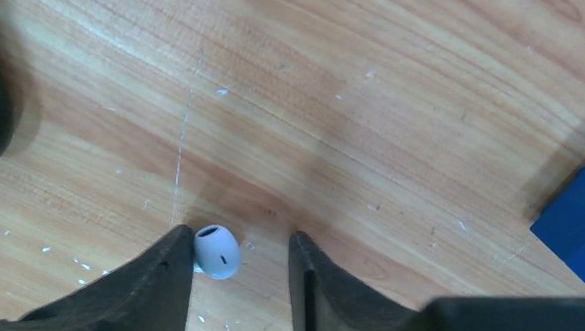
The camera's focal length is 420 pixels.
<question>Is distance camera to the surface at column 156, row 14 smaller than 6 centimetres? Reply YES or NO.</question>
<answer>NO.</answer>
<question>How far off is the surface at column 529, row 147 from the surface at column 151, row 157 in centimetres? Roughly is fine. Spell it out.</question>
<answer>Twelve centimetres.</answer>
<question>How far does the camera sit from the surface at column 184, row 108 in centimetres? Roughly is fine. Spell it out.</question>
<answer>Thirteen centimetres.</answer>
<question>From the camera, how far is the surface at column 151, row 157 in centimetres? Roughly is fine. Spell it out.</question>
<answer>Fourteen centimetres.</answer>
